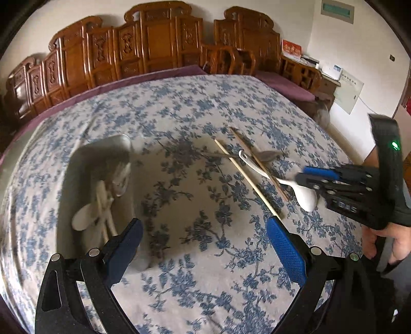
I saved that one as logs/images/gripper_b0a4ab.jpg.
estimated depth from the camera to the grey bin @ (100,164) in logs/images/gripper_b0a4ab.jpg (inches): 9.7
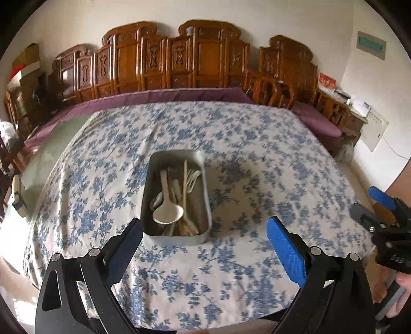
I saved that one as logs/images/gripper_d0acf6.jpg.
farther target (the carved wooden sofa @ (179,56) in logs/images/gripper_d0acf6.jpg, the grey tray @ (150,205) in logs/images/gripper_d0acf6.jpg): carved wooden sofa
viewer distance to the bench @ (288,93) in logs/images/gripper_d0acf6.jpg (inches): 32.8
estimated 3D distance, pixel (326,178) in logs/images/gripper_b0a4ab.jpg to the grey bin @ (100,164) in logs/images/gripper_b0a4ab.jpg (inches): 14.2
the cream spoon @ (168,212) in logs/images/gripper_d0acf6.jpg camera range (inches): 11.1
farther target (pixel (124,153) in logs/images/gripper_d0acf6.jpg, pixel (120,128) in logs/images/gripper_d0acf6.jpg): pixel (120,128) in logs/images/gripper_d0acf6.jpg
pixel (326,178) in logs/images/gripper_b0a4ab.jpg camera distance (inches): 6.2
